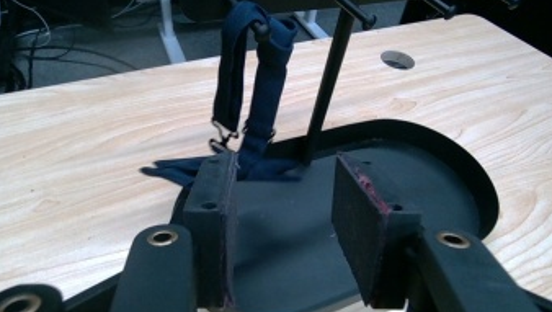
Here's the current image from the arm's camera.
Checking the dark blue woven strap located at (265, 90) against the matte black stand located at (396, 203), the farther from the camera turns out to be the dark blue woven strap.
